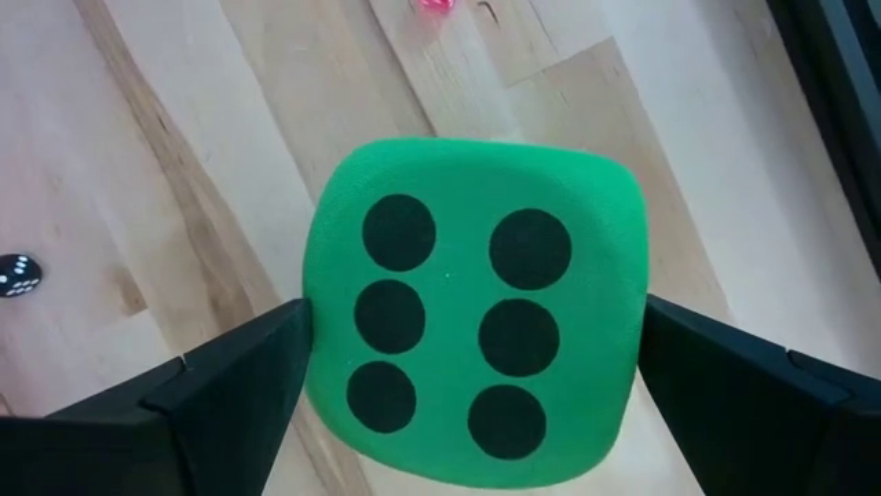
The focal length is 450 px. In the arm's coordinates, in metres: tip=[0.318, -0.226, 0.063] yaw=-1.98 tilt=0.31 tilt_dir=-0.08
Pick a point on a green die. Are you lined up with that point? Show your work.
Green die: at (475, 273)
Spot straight below the gripper: (480, 323)
Error right in the picture: about -0.002 m
Error up in the picture: about 0.014 m
Picture right, in the arm's axes = (cos(yaw), sin(yaw)) = (cos(-1.98), sin(-1.98)) = (-0.398, -0.917)
Picture up, in the arm's axes = (-sin(yaw), cos(yaw)) = (0.917, -0.398)
Move = error right * picture right + error up * picture up = -0.002 * (-0.398, -0.917) + 0.014 * (0.917, -0.398) = (0.014, -0.004) m
Goal = tip + move = (0.318, -0.226) + (0.014, -0.004) = (0.332, -0.230) m
Distance to move = sqrt(0.014^2 + (-0.004)^2) = 0.015 m
Lined up (within 0.02 m)? 0.015 < 0.02, so yes
